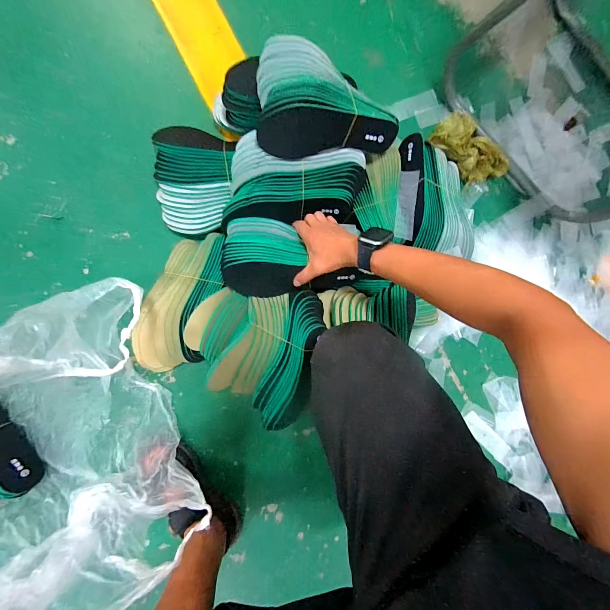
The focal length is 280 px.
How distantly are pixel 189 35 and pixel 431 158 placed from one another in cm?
59.7

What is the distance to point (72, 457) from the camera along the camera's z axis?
0.52 m

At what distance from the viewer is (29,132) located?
56.5 centimetres

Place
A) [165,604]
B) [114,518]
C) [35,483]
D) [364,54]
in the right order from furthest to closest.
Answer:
[364,54]
[35,483]
[114,518]
[165,604]

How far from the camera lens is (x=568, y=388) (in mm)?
204

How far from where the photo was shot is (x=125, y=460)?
0.54m

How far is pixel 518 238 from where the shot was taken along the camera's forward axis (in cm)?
73.0

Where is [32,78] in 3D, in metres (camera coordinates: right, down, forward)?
(-0.557, -0.461, 0.575)

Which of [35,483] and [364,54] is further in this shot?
[364,54]

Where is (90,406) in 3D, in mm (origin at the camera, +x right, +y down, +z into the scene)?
(-407, 193, 537)

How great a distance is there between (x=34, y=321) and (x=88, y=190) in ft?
1.05

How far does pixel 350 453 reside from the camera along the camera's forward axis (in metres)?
0.35

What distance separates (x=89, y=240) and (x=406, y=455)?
2.263 feet

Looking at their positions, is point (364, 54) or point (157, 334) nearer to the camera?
point (157, 334)

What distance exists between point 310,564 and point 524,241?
0.94 meters

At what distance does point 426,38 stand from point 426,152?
0.35 meters

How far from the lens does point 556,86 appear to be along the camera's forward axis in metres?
0.78

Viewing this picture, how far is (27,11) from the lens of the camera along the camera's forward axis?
0.56 meters

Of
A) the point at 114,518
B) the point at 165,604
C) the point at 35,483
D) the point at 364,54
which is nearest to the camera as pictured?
the point at 165,604

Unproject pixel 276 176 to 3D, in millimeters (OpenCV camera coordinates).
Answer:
(-55, -249, 547)

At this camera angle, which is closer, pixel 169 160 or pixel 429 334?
pixel 169 160

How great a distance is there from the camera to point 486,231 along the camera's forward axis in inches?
28.17

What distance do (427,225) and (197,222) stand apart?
49.0 centimetres
